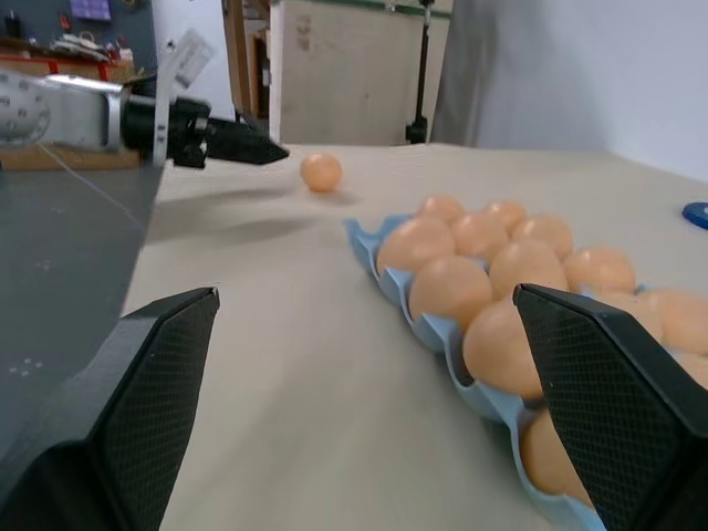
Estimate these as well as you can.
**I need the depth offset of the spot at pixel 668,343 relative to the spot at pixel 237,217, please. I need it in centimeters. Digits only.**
-17.8

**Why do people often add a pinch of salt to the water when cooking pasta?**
It seasons the pasta from the inside as it absorbs the water.

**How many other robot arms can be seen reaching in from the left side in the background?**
Just one.

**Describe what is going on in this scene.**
A gripper with two black textured fingers is open over a pale tabletop, next to a light blue tray filled with brown eggs. Another egg sits by itself farther back on the table, close to the black tip of a second robot arm. Behind the table there are pale walls and some cluttered shelves or work surfaces.

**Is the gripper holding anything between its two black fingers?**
No, it's empty.

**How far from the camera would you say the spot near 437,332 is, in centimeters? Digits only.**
20.0

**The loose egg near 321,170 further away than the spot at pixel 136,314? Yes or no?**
yes

